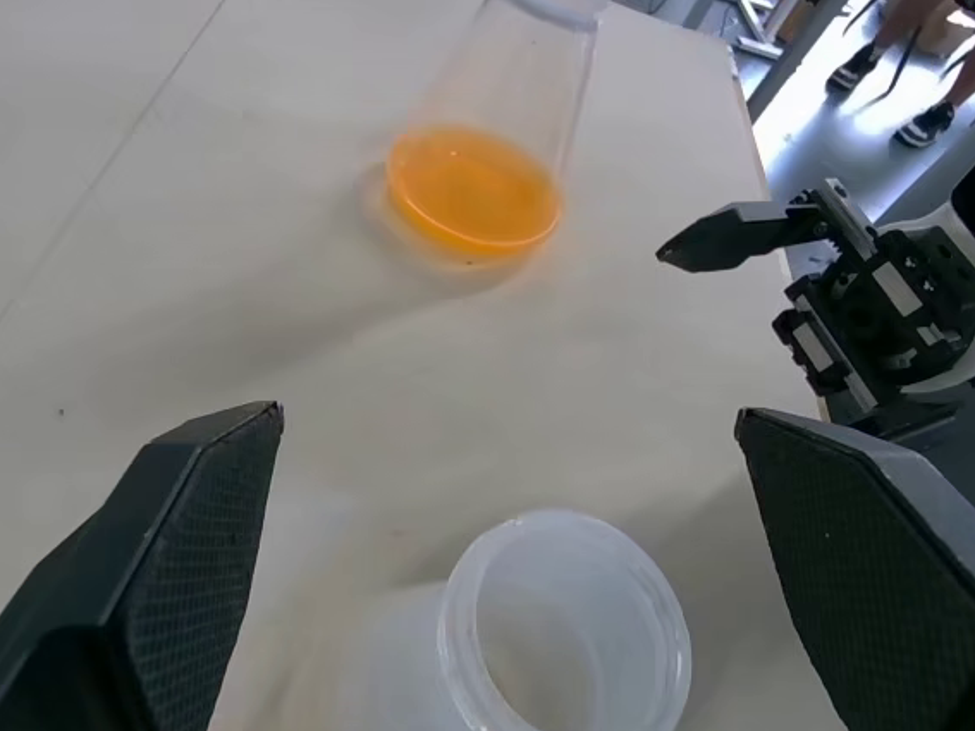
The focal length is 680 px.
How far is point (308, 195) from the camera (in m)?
0.346
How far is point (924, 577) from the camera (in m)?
0.063
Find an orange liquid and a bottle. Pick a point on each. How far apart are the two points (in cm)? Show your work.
Orange liquid: at (494, 200), depth ~ 38.0 cm
Bottle: at (475, 162), depth ~ 39.2 cm
Offset across the image ~ 2.7 cm
Depth offset = 39.2 - 38.0 = 1.2 cm
Distance = sqrt(offset across the image**2 + depth offset**2) = sqrt(2.7**2 + 1.2**2) = 3.0 cm
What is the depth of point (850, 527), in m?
0.074
